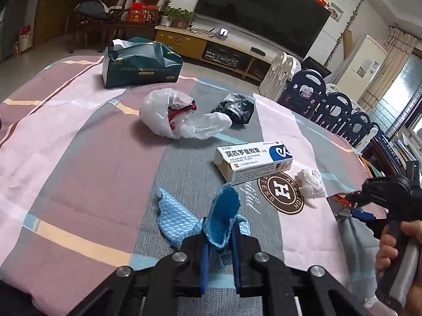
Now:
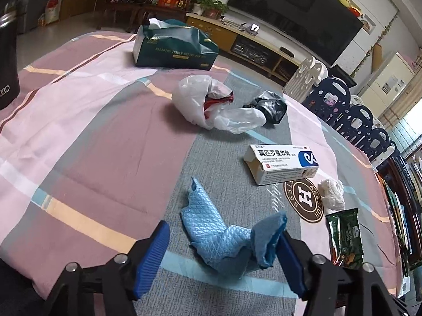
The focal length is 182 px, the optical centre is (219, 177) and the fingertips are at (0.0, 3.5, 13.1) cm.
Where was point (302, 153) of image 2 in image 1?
[274, 148]
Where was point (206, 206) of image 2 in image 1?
[176, 211]
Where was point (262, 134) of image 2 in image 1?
[232, 136]
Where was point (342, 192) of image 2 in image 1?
[320, 180]
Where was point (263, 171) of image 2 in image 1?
[232, 171]
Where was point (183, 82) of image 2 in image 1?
[147, 98]
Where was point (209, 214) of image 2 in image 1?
[181, 218]
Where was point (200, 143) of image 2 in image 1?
[169, 153]
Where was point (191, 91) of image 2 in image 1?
[155, 106]
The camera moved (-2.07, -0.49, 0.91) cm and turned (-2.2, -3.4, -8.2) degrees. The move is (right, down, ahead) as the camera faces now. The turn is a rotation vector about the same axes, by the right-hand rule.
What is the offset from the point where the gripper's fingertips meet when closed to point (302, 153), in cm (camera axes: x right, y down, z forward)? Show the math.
Match in image 1: (274, 148)
Lens distortion: too large to triangulate
Estimated depth ≈ 26.1 cm
Right of the camera ≈ 13.0 cm
Down from the camera ≈ -3.8 cm
Offset = (right, down, depth) − fingertips = (13.0, -3.8, 26.1) − (0.0, 3.5, 13.1) = (13.0, -7.3, 13.0) cm
Between the fingers? no
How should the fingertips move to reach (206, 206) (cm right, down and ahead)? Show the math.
Match in image 1: (176, 211)
Lens distortion: small
With the camera's turn undone = (176, 211) rotated by (2.2, 3.4, 8.2) degrees = (184, 198)
Disparity in x = 184 − 206 = -22 px
Pixels from centre = 184 − 219 = -35 px
Depth = (focal length × move right − pixels from centre × move ahead) ÷ disparity = (182 × (-2.07) − (-35) × 0.91) ÷ (-22) = (-376.74 − (-31.85)) ÷ (-22) = -344.89 ÷ (-22) = 15.7 cm
Right of the camera = (x − centre x) × depth ÷ focal length = (206 − 219) × 15.7 ÷ 182 = -1.1 cm
Down from the camera = (y − centre y) × depth ÷ focal length = (206 − 177) × 15.7 ÷ 182 = 2.5 cm
Offset = (right, down, depth) − fingertips = (-1.1, 2.5, 15.7) − (0.0, 3.5, 13.1) = (-1.1, -1.0, 2.6) cm
Between the fingers? no
